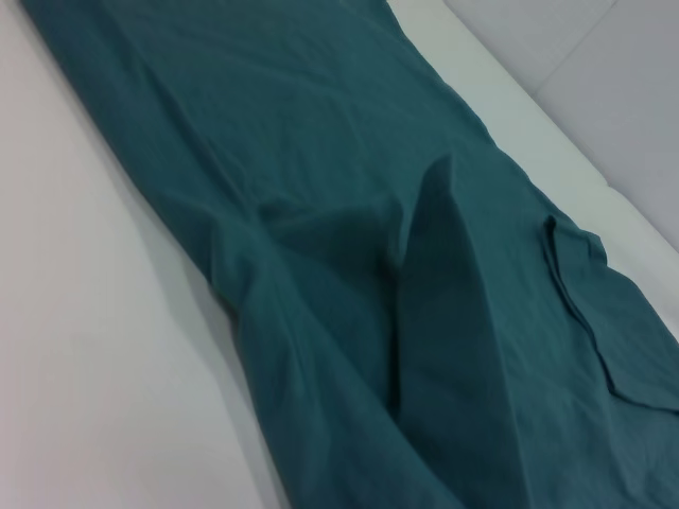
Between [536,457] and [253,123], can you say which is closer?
[536,457]

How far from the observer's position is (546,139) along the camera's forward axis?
86.8 centimetres

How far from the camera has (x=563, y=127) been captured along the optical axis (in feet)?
3.223

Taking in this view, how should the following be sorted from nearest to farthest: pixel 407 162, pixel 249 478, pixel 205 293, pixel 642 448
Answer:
pixel 249 478
pixel 205 293
pixel 642 448
pixel 407 162

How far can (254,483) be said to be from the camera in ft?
0.749

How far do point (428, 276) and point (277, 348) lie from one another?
0.296 ft

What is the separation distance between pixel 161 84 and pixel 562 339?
0.309 meters

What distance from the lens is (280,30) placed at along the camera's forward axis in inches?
21.49

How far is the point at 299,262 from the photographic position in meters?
0.327

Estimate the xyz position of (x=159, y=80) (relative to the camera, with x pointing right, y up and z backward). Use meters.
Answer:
(-0.098, 0.101, -0.368)

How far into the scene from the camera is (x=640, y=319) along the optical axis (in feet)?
1.755

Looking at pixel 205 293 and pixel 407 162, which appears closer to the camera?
pixel 205 293

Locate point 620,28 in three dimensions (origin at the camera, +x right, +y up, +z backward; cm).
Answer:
(40.9, 33.1, -93.2)

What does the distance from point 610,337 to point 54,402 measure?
1.376ft

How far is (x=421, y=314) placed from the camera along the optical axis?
312 mm

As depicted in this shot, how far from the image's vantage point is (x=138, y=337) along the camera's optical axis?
9.45 inches

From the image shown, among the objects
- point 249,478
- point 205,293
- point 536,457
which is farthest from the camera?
point 536,457

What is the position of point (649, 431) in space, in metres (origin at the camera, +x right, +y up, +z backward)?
(0.205, -0.111, -0.423)

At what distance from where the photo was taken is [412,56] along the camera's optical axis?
0.726 meters

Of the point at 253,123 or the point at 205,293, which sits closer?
the point at 205,293

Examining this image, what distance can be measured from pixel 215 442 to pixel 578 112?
891mm

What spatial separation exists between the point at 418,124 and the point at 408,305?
304 mm
